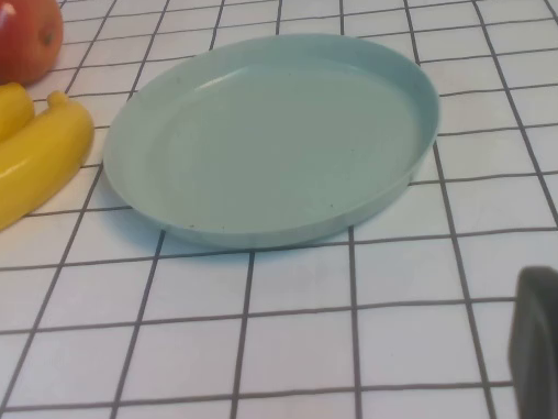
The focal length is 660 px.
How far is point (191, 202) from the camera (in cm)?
35.7
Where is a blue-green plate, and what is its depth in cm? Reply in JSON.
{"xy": [272, 136], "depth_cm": 39.2}
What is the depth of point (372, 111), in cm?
39.7
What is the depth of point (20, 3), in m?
0.444
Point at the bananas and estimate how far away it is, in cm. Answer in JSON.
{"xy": [19, 169], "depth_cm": 35.9}
